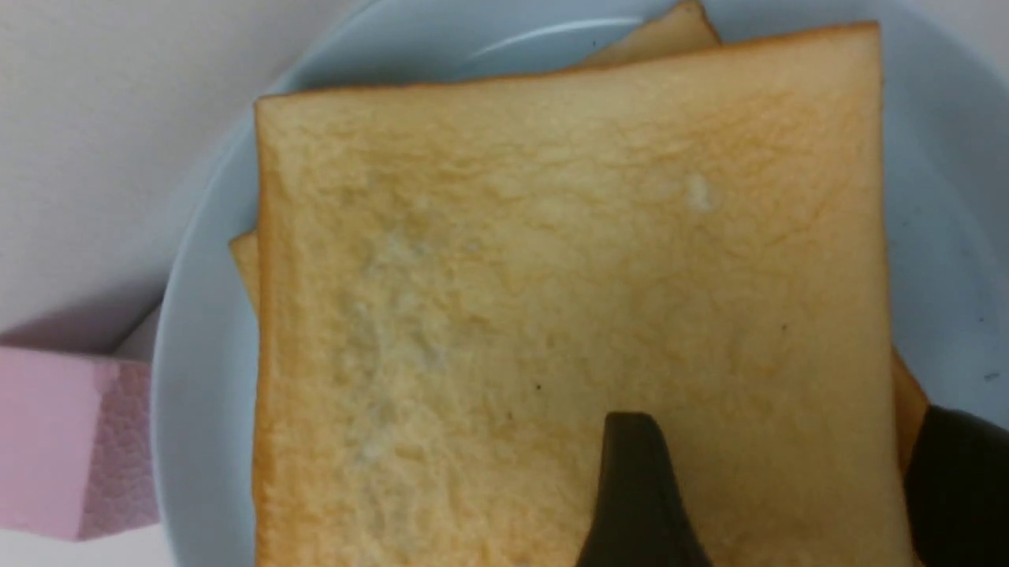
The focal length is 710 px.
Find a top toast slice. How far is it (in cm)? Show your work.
Location: (552, 276)
Opposite edges: (259, 298), (887, 294)
Size in the image = sqrt((887 - 259)^2 + (298 - 294)^2) = 628 px
Actual size: about 11.3 cm
Distance from the camera = focal length * actual size / size in the image = 710 * 11.3 / 628 = 12.8 cm
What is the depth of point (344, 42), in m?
0.17
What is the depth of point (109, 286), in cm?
17.9
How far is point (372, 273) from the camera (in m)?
0.14
